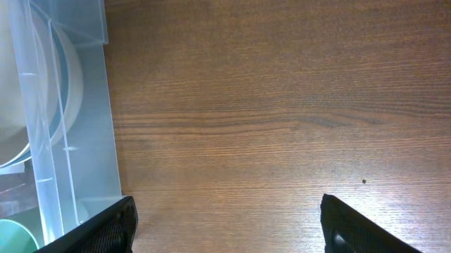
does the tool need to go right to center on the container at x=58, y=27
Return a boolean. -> false
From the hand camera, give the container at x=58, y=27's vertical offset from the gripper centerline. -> up by 2.6 inches
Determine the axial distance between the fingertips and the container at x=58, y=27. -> 6.9 inches
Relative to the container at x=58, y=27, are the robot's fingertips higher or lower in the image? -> lower
